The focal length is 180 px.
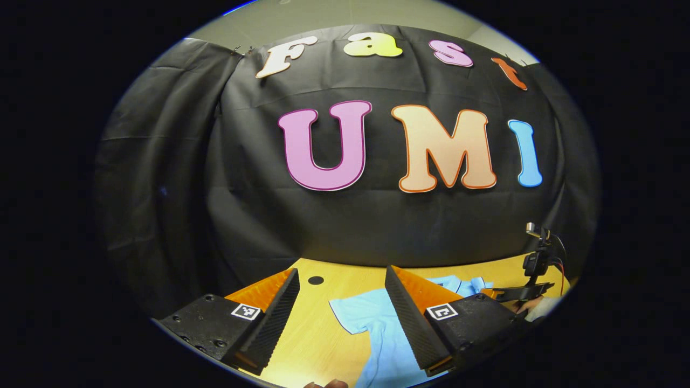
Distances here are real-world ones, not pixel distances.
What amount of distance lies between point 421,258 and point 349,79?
737mm

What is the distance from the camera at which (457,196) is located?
1.384 ft

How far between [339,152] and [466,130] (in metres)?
0.408

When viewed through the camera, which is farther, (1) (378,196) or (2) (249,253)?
(2) (249,253)

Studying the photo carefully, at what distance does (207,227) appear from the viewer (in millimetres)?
588

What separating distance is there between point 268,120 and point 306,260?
607mm

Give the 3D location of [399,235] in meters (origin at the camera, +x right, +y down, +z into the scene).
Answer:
(0.167, 0.134, 0.494)

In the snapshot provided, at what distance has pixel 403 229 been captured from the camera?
485 mm

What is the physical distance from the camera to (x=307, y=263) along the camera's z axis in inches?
23.38

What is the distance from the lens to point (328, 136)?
48.4cm

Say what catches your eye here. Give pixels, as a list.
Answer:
- table [307, 345]

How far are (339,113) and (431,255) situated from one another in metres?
0.583

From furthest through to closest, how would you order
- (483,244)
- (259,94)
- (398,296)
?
(259,94) → (483,244) → (398,296)

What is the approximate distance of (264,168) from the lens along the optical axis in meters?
0.536

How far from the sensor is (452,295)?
80mm

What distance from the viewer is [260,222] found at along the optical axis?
23.45 inches

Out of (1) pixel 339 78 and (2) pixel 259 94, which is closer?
(1) pixel 339 78

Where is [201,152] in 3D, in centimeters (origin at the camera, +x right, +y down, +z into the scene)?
(-62.3, -22.2, 53.1)
